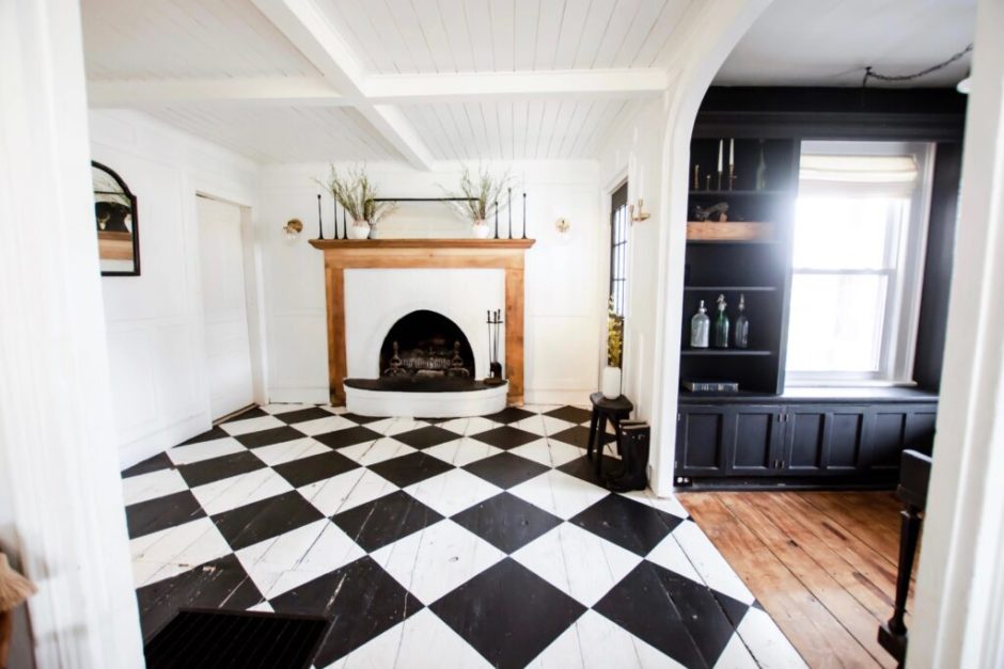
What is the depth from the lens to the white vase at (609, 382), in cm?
271.9
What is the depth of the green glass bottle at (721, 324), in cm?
273.0
